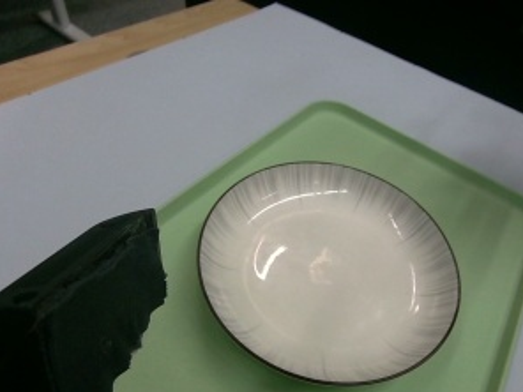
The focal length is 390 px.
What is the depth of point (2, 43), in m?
1.494
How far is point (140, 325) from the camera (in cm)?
8.0
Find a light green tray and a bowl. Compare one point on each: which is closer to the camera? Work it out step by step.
Light green tray: pixel (197, 380), depth ≈ 22.7 cm
Bowl: pixel (331, 279), depth ≈ 28.6 cm
Compare the depths: 22.7 < 28.6
Closer to the camera: light green tray
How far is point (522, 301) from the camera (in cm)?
29.9
